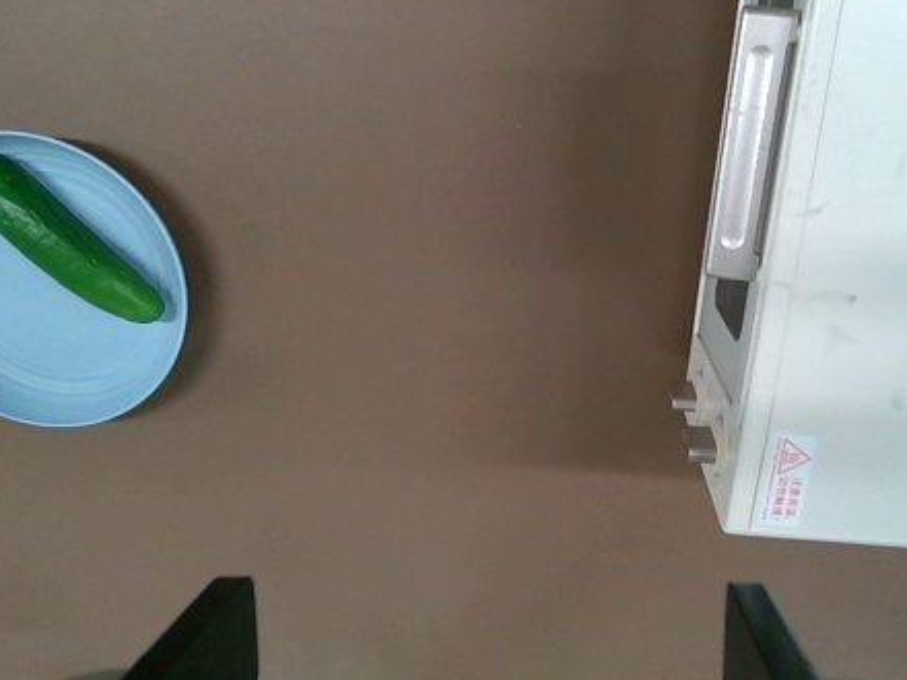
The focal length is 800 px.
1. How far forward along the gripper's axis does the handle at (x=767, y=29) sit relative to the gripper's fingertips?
approx. 24.4 cm
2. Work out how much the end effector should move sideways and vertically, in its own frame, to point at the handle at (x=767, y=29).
right: 10.9 cm, then up: 15.7 cm
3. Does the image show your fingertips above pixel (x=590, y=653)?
yes
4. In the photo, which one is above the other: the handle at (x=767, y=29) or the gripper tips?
the handle at (x=767, y=29)
